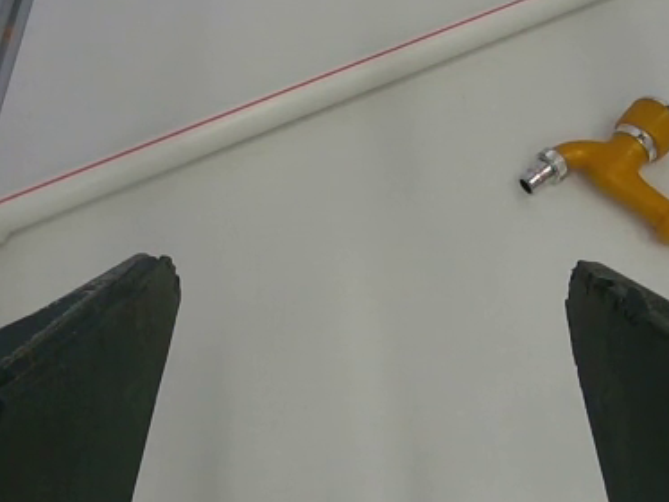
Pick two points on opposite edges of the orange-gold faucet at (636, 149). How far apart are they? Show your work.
Actual span ≈ 7.0 cm
Endpoints: (617, 200), (655, 99)
Apparent span = √((655 - 617)² + (200 - 99)²) = 108 px
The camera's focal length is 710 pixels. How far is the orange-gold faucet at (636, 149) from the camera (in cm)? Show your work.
Distance from the camera = focal length × actual span / apparent span = 710 × 7.0 / 108 = 46.0 cm
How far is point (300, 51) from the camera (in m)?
0.54
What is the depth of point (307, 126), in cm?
50.1
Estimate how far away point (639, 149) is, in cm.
44.3
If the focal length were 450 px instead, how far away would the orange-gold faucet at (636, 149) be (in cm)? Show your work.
Distance from the camera = focal length × actual span / apparent span = 450 × 7.0 / 108 = 29.2 cm
